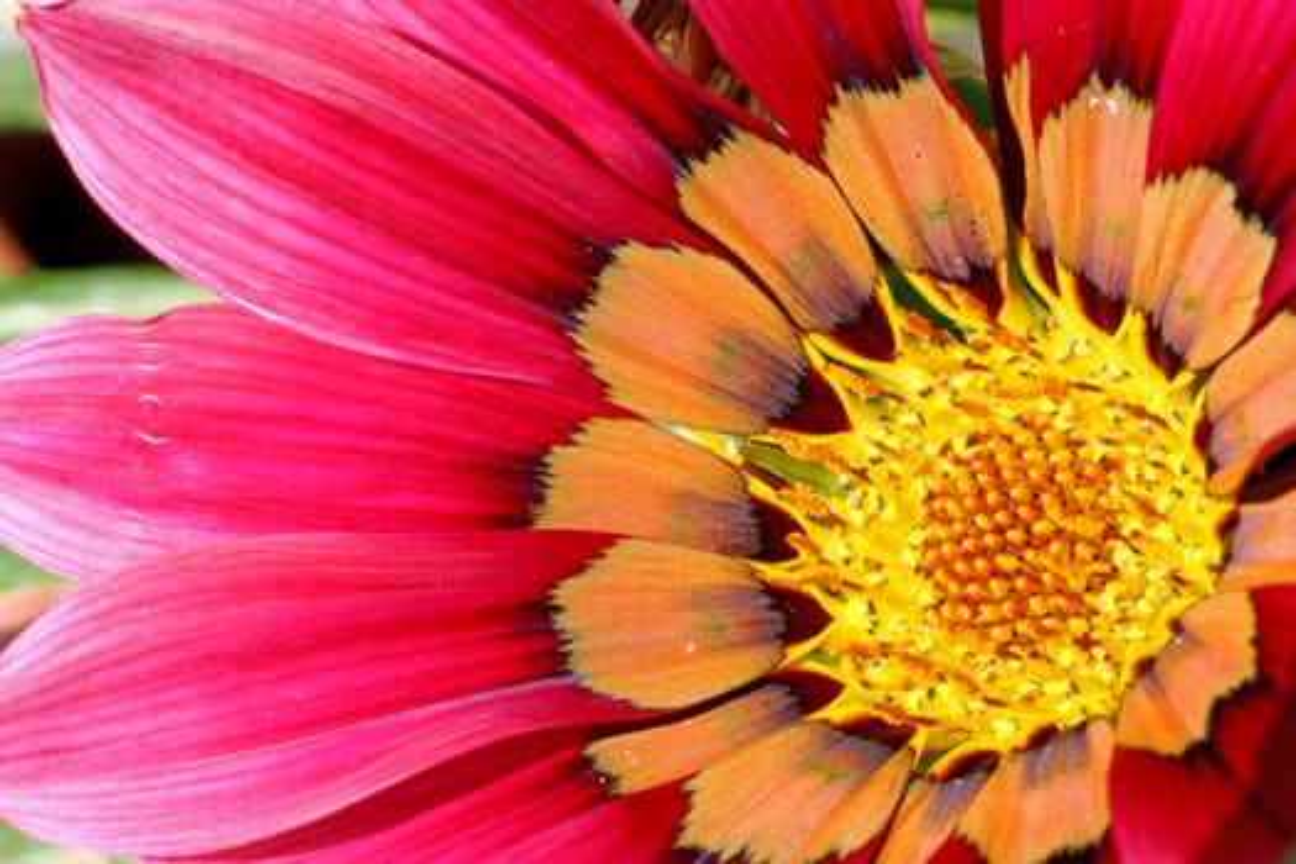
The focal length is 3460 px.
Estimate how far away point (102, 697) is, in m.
0.139
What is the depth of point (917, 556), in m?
0.155
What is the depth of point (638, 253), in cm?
14.7
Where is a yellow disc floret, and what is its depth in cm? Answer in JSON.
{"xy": [993, 522], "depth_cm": 15.2}
